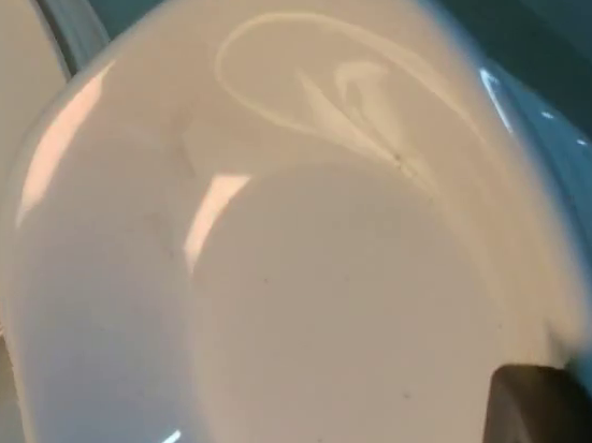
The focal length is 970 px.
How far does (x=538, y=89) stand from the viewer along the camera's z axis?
32.1 cm

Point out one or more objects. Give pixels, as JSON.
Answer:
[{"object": "dish", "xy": [303, 284]}]

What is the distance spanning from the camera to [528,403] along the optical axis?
0.11 m

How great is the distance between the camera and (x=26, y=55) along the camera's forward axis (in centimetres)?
34.3

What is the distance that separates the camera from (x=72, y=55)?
31.7 centimetres

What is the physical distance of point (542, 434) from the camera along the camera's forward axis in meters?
0.10
